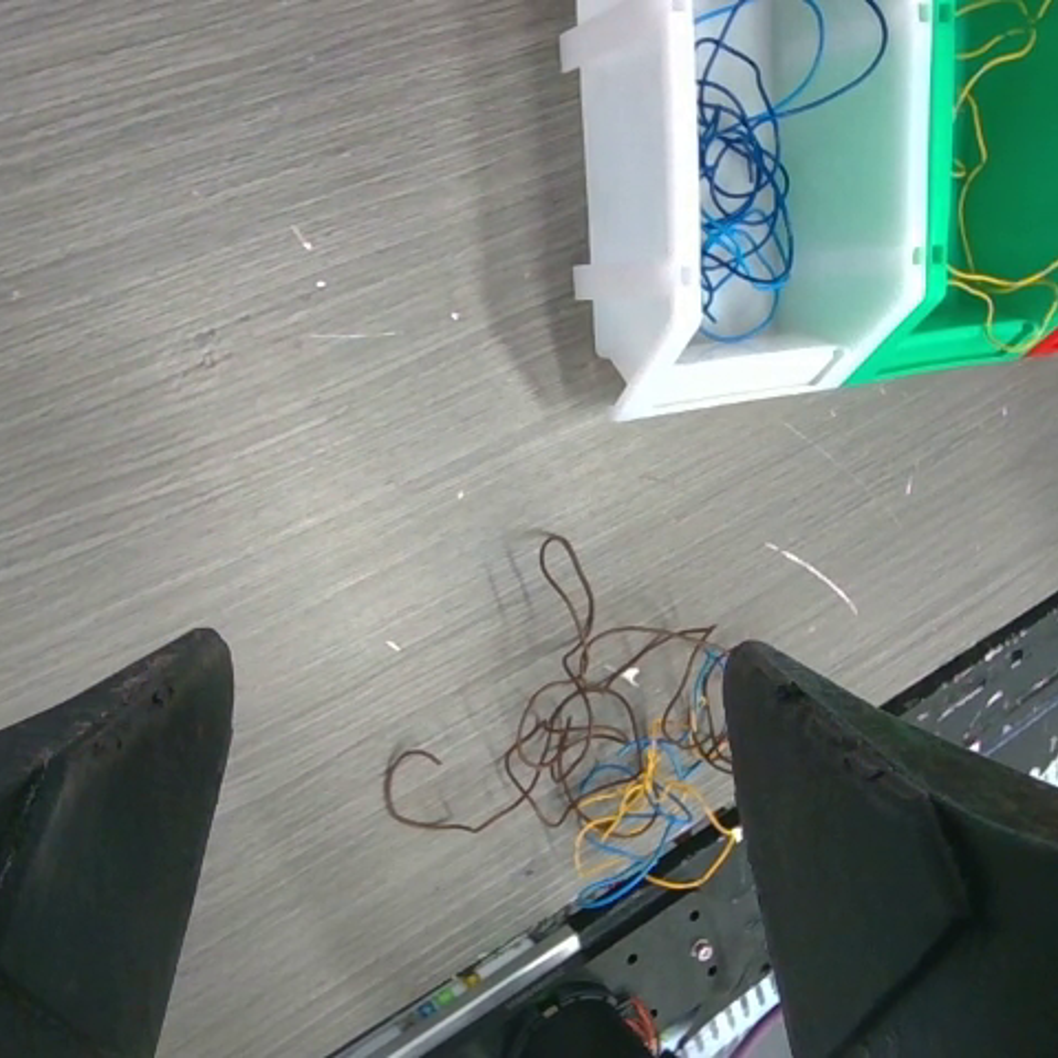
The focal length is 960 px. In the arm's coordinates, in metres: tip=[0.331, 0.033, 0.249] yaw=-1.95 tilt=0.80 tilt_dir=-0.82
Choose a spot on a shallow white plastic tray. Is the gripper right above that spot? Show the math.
Shallow white plastic tray: pixel (856, 144)
Going straight down, the gripper lands at: (233, 484)
Offset right in the picture: about 0.255 m
Offset up in the picture: about 0.138 m
Picture right, in the arm's axes = (cos(yaw), sin(yaw)) = (cos(-1.95), sin(-1.95)) = (-0.370, -0.929)
Picture up, in the arm's axes = (-sin(yaw), cos(yaw)) = (0.929, -0.370)
Move = offset right * picture right + offset up * picture up = 0.255 * (-0.370, -0.929) + 0.138 * (0.929, -0.370) = (0.034, -0.288) m
New position = tip + move = (0.331, 0.033) + (0.034, -0.288) = (0.365, -0.255) m
Length of the move = sqrt(0.034^2 + (-0.288)^2) = 0.290 m
Lined up (within 0.02 m)? 0.290 >= 0.02, so no
